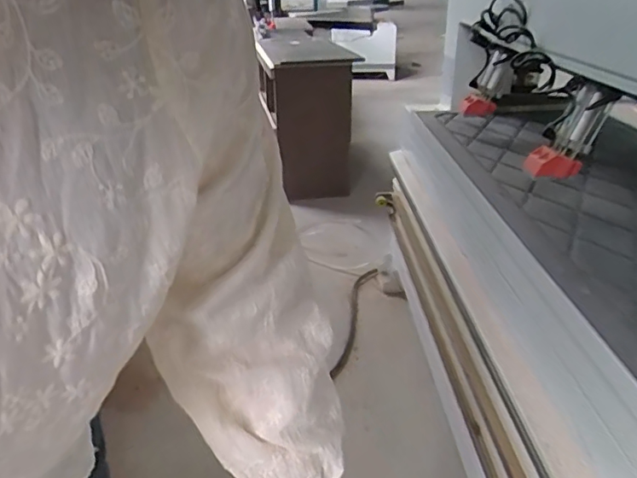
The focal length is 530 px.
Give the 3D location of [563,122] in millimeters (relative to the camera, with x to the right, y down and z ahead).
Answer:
(484, -230, 1049)

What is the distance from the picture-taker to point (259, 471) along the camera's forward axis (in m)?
0.393

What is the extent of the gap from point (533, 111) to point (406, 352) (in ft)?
2.958

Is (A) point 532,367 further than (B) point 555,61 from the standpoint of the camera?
No

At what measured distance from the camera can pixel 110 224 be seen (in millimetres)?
212

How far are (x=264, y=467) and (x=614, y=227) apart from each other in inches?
33.96

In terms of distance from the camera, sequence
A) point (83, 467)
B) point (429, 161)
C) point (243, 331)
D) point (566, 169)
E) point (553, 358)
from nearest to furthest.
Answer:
1. point (243, 331)
2. point (83, 467)
3. point (553, 358)
4. point (566, 169)
5. point (429, 161)

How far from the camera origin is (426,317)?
1.540 m

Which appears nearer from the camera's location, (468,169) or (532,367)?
(532,367)

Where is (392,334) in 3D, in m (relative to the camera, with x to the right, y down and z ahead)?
(0.280, 0.359, 2.003)

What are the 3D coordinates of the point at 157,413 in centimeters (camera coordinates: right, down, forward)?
(-44.1, 47.8, 145.1)

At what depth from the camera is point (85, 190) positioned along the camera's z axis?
20.1cm

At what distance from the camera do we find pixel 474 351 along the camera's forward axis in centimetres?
108.3

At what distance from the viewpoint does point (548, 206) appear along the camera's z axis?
43.28 inches

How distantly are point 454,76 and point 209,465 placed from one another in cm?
140.1

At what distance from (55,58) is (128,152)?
0.041 metres

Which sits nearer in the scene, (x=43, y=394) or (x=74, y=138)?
(x=74, y=138)

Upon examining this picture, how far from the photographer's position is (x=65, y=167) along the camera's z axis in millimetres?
195

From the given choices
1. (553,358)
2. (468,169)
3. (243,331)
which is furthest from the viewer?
(468,169)

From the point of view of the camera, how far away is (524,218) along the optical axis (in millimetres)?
1019

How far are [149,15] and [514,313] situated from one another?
0.904 metres

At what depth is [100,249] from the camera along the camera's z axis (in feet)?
0.704

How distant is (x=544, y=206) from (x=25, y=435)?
3.447 ft
